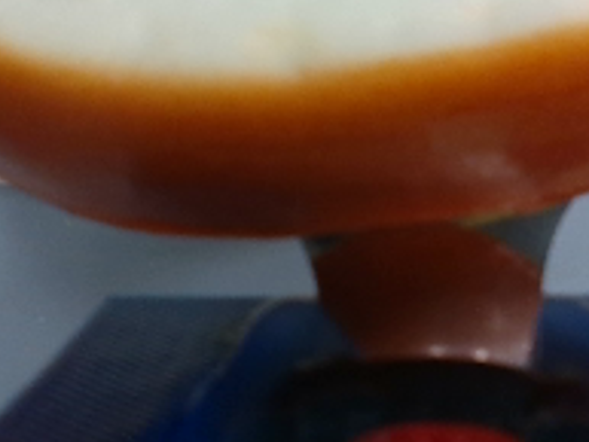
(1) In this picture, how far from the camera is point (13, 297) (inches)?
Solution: 6.9
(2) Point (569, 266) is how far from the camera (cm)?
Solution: 17.0
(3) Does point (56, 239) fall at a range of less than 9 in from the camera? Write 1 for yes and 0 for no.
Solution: 1
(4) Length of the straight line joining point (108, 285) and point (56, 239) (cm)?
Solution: 1.4
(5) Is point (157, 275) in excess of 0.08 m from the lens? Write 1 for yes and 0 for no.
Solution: 1
